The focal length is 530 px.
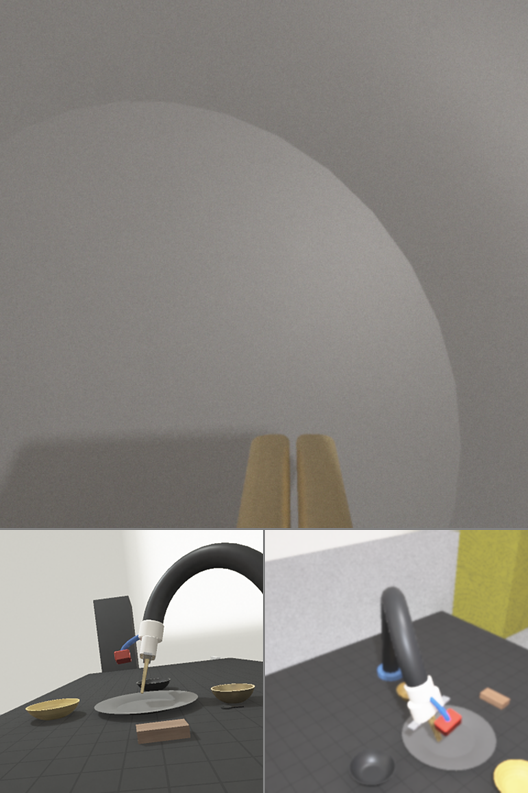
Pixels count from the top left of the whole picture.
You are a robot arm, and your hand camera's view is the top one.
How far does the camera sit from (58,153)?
0.398ft

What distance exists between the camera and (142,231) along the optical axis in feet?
0.385

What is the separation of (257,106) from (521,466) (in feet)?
0.281

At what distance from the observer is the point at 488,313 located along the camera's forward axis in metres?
0.097

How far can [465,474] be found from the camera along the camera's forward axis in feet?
0.336

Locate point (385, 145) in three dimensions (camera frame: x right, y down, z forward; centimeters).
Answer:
(2.3, -2.2, 9.9)

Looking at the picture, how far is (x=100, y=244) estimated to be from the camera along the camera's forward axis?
4.74 inches

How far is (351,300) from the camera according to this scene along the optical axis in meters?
0.106

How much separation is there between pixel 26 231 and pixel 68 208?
1.3cm

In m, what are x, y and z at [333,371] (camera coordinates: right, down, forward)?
(0.014, 0.022, 0.108)

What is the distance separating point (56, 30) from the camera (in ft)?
0.373

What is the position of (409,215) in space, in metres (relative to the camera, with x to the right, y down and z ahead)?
(0.028, -0.009, 0.100)

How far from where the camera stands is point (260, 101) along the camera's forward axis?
107mm

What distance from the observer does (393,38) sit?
94 mm
